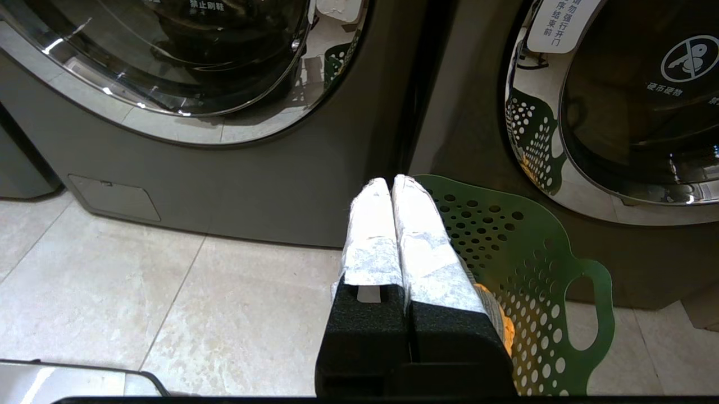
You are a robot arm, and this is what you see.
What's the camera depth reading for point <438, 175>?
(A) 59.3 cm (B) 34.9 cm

A

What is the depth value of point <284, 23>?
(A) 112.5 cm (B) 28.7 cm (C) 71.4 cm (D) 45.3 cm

D

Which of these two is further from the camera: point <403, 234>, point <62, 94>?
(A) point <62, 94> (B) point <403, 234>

A

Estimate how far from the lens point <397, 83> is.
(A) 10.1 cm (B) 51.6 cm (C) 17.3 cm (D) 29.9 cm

B

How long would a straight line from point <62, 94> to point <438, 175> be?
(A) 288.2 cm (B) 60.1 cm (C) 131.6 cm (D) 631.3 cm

B

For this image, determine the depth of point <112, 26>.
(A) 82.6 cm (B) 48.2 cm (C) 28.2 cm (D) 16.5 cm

B

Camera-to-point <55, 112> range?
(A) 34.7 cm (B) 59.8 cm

B

